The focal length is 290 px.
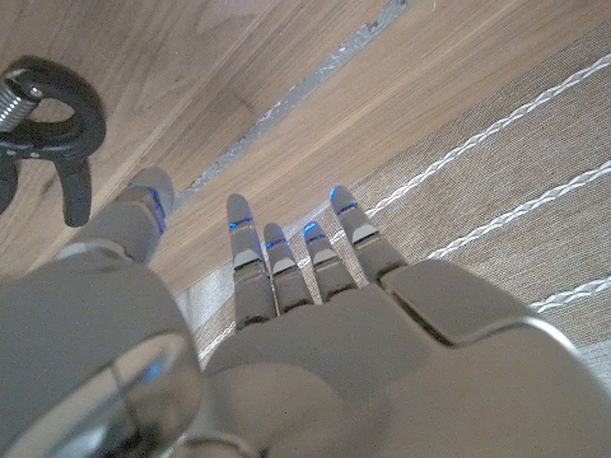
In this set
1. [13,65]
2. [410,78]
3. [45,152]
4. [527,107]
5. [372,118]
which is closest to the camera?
[13,65]

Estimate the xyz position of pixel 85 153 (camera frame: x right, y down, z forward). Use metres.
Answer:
(-0.153, -0.048, 0.192)

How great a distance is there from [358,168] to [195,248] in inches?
11.57

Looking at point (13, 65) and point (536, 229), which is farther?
point (536, 229)

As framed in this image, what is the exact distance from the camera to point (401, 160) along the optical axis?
0.469 m

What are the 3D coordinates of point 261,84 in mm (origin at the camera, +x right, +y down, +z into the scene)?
(-36, -107, 231)

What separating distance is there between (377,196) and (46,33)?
427 mm

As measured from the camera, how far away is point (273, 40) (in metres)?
0.201

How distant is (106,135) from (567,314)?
1.664 ft

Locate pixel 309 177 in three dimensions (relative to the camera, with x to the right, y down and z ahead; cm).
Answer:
(0.5, -6.9, 42.0)

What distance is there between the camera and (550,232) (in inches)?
14.44

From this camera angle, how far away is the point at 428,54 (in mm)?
286

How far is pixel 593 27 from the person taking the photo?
0.366 m

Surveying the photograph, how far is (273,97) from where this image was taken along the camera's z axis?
24.9cm

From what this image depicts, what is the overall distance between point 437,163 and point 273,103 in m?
0.292

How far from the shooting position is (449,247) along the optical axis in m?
0.421

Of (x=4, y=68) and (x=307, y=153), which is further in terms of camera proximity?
(x=307, y=153)

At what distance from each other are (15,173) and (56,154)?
0.118 ft

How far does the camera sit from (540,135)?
384 mm

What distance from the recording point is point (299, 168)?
38.3 centimetres

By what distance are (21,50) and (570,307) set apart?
0.533 m

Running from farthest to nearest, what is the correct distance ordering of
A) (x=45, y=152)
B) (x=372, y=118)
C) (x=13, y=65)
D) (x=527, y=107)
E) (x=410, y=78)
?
(x=527, y=107)
(x=372, y=118)
(x=410, y=78)
(x=45, y=152)
(x=13, y=65)

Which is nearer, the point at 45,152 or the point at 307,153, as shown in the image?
the point at 45,152
